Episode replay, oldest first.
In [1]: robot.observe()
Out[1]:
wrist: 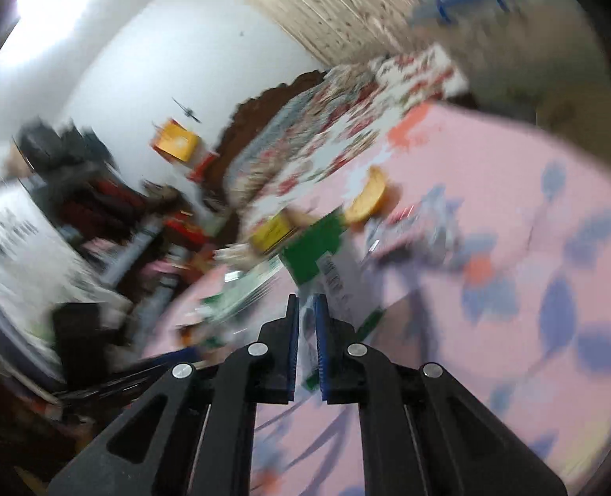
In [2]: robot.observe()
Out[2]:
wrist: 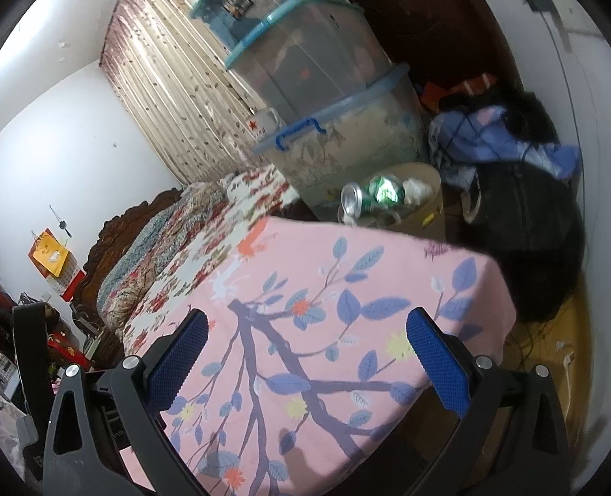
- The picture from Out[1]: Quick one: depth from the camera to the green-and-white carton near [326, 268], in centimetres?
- 14.1 centimeters
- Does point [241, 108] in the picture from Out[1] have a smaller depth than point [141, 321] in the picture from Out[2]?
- Nope
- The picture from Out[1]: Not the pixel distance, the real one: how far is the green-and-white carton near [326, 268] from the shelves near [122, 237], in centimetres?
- 208.5 centimeters
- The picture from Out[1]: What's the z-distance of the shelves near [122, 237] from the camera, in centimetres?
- 158.0 centimeters
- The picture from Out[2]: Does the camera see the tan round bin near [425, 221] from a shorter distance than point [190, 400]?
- Nope
